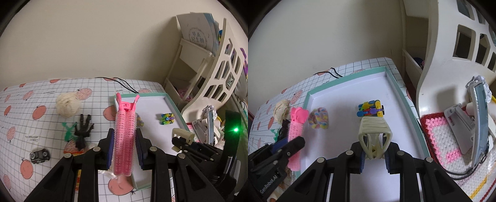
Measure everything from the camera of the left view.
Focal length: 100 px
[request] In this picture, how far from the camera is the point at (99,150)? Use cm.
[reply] 7.8
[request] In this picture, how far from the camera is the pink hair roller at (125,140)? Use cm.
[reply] 10.8
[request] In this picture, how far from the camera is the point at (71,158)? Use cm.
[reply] 6.3
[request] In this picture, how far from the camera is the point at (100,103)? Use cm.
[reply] 33.0
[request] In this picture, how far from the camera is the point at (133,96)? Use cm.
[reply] 34.9
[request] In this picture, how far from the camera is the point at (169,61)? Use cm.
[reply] 46.3
